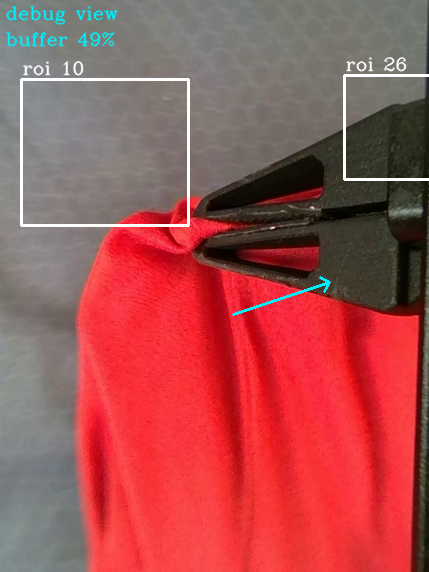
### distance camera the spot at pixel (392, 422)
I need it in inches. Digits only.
5.2

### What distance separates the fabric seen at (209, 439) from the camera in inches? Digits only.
5.2

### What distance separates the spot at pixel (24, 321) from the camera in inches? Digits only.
5.1

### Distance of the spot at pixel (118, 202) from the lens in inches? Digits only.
4.9

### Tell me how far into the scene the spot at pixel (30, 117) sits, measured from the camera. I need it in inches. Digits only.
4.8

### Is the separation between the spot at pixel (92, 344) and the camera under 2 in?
No

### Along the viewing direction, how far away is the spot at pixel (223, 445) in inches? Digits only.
5.2

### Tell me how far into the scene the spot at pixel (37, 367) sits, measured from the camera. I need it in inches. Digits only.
5.2

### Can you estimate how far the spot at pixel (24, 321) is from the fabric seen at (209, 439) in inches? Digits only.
2.9

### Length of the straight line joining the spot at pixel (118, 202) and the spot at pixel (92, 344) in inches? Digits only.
1.9

